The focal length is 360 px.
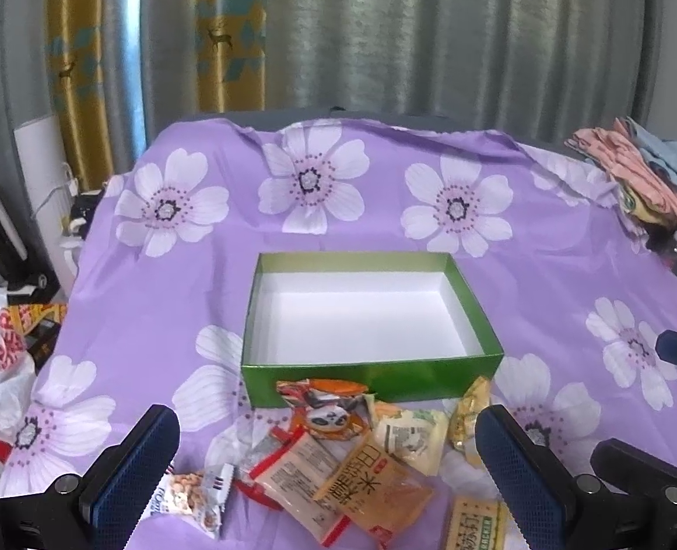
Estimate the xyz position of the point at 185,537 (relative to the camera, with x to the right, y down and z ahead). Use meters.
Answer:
(-0.133, 0.226, 0.230)

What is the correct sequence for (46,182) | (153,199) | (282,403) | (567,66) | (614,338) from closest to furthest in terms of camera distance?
(282,403)
(614,338)
(153,199)
(46,182)
(567,66)

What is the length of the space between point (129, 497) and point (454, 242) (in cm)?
68.4

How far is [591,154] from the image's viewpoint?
0.714m

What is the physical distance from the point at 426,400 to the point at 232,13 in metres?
1.073

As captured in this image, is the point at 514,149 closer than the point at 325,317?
No

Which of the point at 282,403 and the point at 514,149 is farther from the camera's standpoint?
the point at 514,149

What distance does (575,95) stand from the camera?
1.019 meters

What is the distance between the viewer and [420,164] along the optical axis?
2.264ft

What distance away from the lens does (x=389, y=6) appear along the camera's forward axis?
854mm

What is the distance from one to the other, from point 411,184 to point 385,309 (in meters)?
0.309

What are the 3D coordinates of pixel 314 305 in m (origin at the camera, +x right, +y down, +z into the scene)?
(-0.035, 0.042, 0.506)

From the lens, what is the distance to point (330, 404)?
296 mm

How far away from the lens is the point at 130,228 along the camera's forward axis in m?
0.586

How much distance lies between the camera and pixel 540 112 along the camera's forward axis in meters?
1.042

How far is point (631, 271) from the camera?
64.4 cm

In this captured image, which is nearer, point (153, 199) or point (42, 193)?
point (153, 199)

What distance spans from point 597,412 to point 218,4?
1225 mm

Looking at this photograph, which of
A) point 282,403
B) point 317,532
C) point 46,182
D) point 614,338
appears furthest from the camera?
point 46,182

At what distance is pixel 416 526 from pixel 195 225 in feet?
2.065

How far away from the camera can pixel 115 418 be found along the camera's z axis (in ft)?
1.049

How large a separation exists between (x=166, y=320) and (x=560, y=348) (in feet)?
1.844

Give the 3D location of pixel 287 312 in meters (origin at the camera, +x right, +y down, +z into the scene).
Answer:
(-0.071, 0.052, 0.491)
